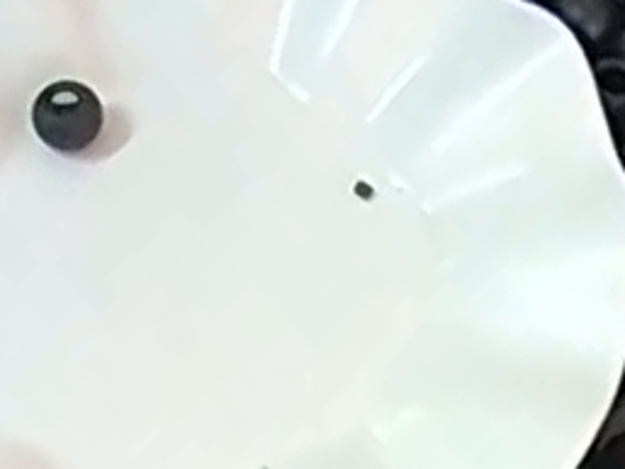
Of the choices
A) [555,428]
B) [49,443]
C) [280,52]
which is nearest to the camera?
[555,428]

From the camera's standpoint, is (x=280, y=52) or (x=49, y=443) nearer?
(x=49, y=443)

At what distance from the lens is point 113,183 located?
337 mm

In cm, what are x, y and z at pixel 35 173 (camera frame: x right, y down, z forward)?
(-6.3, -1.4, 33.4)

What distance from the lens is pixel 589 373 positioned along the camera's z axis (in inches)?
11.23

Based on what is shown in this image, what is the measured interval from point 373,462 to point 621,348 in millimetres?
54

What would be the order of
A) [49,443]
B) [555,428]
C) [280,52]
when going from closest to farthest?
[555,428] < [49,443] < [280,52]

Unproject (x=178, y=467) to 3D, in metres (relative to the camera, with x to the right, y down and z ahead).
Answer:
(-0.028, 0.048, 0.304)

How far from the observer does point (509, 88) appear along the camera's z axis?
32.5 cm

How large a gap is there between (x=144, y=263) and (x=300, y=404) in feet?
0.164

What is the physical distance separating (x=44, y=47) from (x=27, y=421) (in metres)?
0.089

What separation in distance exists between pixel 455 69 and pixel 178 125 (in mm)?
64

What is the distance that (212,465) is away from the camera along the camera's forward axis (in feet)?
0.992

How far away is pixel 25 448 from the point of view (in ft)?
1.006

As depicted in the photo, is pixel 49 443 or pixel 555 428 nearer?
pixel 555 428

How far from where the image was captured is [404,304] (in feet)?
1.030

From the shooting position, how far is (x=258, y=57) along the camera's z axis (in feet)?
1.123

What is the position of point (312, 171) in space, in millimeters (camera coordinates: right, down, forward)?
(0, -14, 333)

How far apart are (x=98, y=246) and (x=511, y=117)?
96 mm

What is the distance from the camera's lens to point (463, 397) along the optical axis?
297mm

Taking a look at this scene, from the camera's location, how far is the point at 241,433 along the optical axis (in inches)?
12.03

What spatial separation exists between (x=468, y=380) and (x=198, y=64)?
0.331 ft
